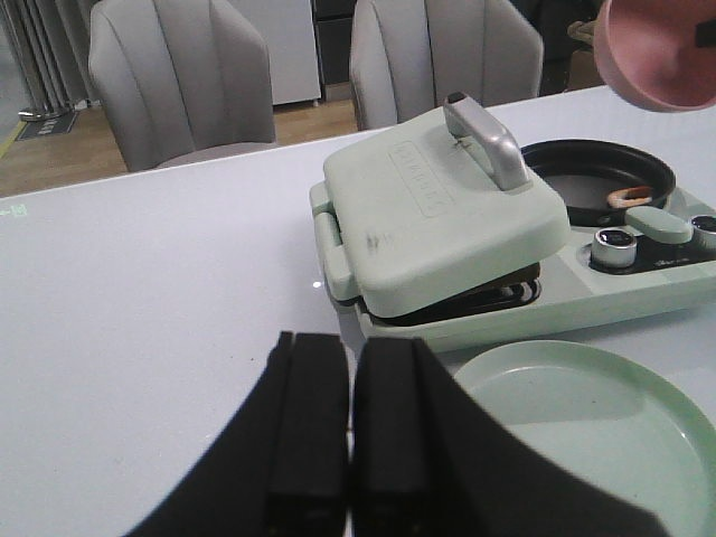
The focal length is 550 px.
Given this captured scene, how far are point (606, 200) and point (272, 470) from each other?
0.55 metres

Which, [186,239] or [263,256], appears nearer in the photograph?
[263,256]

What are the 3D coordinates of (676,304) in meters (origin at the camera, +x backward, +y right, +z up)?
(-0.449, 0.258, -0.050)

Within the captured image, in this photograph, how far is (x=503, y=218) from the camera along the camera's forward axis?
1.314 feet

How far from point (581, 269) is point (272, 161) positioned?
0.53m

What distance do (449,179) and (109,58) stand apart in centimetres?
128.3

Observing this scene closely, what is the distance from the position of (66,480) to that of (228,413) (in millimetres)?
118

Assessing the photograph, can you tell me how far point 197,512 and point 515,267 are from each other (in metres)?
0.36

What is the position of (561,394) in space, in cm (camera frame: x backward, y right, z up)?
(-41.7, 15.3, -11.4)

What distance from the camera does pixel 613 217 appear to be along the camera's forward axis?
1.654ft

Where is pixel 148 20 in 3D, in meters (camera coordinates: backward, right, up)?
(-1.528, -0.582, 0.616)

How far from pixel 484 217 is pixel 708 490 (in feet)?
0.72

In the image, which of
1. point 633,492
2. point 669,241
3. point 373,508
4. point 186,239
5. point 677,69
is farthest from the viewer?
point 186,239

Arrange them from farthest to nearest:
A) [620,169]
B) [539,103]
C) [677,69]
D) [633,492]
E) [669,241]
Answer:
[539,103] → [620,169] → [677,69] → [669,241] → [633,492]

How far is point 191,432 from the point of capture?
422 mm

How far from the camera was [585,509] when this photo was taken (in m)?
0.06

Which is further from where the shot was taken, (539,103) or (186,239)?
(539,103)

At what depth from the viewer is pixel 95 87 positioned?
55.89 inches

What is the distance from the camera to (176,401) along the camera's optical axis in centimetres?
45.0

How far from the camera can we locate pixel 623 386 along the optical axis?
41.5cm

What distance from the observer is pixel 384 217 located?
0.46 meters

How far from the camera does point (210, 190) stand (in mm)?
779

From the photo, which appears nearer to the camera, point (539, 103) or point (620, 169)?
point (620, 169)
